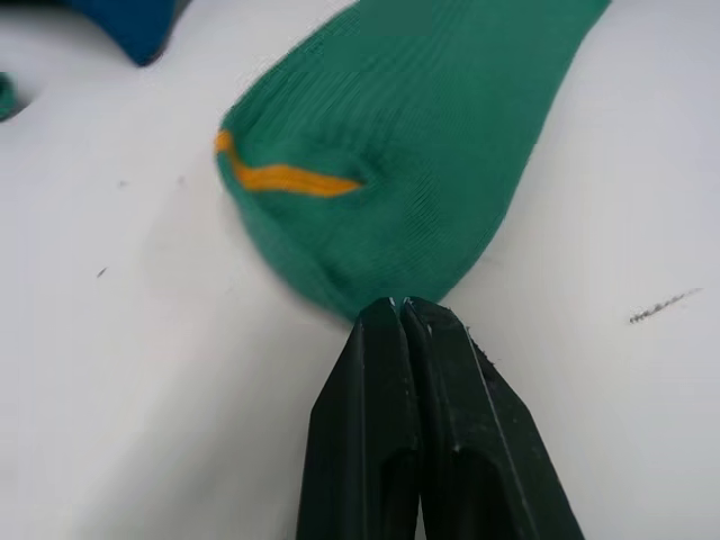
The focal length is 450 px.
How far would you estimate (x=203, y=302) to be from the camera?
10.6 cm

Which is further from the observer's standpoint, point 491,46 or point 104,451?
point 491,46

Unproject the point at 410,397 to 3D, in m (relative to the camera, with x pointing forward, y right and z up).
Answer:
(0.062, 0.007, -0.018)

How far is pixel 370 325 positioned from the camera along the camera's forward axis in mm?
79

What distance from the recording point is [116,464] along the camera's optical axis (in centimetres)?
9.0

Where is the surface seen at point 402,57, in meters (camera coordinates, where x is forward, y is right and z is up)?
(0.127, 0.012, 0.060)

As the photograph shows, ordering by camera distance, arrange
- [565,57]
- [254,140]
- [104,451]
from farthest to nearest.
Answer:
[565,57], [254,140], [104,451]

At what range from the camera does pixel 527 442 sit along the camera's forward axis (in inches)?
2.39

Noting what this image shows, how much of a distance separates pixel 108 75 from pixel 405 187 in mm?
116

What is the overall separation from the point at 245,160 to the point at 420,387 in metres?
0.07

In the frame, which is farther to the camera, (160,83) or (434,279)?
(160,83)

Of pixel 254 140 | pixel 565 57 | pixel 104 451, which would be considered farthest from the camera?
pixel 565 57

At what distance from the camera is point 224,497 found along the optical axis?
0.282 ft

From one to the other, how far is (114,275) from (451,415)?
92 mm

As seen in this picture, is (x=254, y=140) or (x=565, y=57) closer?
(x=254, y=140)

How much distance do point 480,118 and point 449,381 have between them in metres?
0.08

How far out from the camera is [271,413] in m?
0.09

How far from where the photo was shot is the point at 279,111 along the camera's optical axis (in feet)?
0.39

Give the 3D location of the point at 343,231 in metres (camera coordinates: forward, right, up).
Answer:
(0.104, -0.004, 0.008)

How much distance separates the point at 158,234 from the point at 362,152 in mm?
58

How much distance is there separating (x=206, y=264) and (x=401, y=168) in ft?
0.18

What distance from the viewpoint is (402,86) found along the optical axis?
12.1 centimetres

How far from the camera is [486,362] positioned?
0.242 ft
